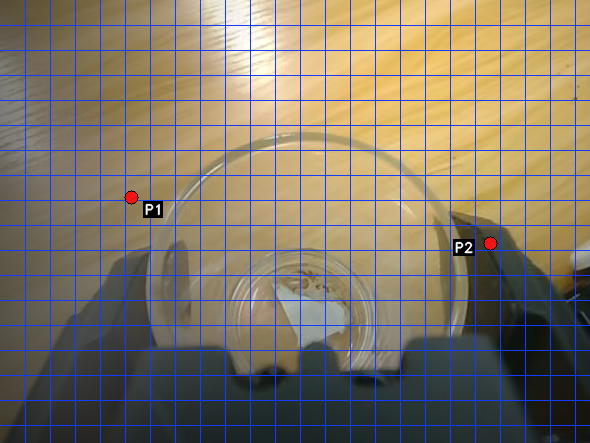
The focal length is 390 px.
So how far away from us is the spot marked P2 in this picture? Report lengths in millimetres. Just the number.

96

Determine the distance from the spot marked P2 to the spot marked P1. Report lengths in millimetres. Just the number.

152

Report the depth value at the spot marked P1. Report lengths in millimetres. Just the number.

182

